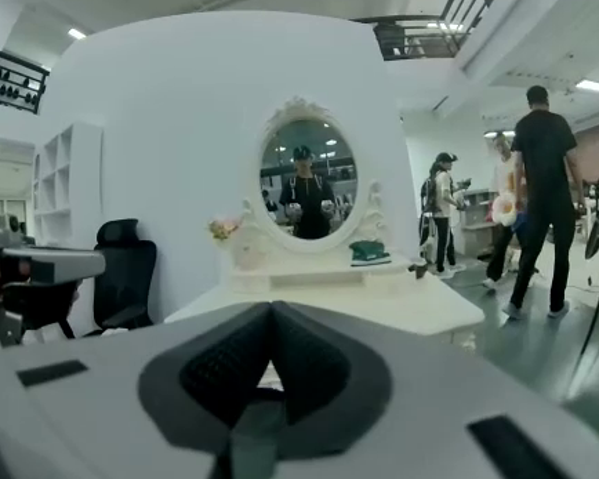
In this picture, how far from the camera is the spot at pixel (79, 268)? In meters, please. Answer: 0.139 meters, roughly.
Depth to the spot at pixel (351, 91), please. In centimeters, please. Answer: Somewhere near 83.1 centimeters.
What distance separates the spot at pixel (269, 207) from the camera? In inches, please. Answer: Around 38.9 inches.
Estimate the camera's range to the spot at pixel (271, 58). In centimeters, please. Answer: The spot at pixel (271, 58) sits about 83.1 centimeters away.
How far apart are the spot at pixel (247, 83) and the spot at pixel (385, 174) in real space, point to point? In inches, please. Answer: The distance is about 32.7 inches.
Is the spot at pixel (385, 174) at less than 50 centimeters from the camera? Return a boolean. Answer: false
